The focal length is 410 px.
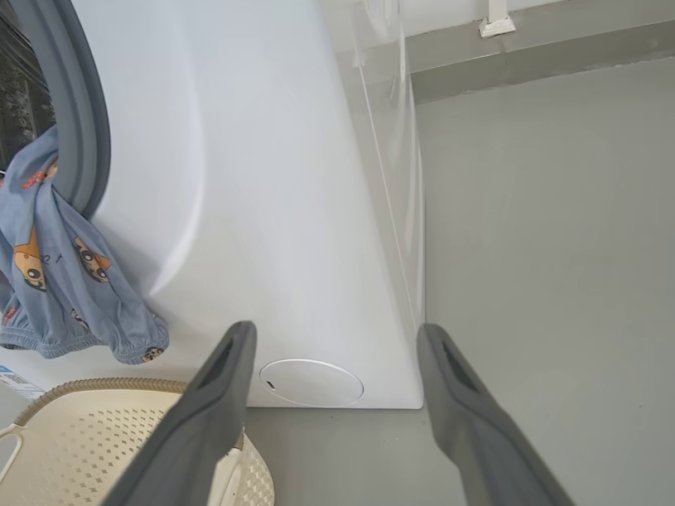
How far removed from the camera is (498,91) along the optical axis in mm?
811

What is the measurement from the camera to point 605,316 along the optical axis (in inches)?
17.52

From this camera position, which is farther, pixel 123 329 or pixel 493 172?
pixel 493 172

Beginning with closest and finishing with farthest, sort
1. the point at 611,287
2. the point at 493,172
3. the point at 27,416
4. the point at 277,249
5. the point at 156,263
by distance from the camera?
the point at 277,249 → the point at 156,263 → the point at 27,416 → the point at 611,287 → the point at 493,172

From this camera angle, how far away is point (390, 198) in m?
0.29

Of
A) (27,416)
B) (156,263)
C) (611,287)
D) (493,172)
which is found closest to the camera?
(156,263)

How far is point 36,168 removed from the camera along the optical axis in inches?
11.90

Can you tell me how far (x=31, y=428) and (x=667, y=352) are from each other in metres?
0.67

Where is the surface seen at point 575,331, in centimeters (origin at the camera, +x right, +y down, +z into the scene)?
(25.9, 8.6, 44.4)

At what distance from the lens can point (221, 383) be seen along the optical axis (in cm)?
7.7

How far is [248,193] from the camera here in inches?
9.43

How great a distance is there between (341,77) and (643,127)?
2.141ft

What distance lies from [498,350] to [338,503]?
234mm

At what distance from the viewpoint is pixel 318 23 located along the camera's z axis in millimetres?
171

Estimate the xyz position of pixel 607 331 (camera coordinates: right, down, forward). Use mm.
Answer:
(288, 84, 433)

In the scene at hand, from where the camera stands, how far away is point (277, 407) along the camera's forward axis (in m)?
0.47

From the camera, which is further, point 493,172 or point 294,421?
point 493,172

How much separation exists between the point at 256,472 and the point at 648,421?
360 millimetres

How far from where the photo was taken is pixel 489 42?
82.1 cm

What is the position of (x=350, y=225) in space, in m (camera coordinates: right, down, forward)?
(0.008, -0.017, 0.249)

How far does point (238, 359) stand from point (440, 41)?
3.147 ft

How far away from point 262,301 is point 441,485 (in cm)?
24.7

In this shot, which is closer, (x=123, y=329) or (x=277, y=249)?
(x=277, y=249)
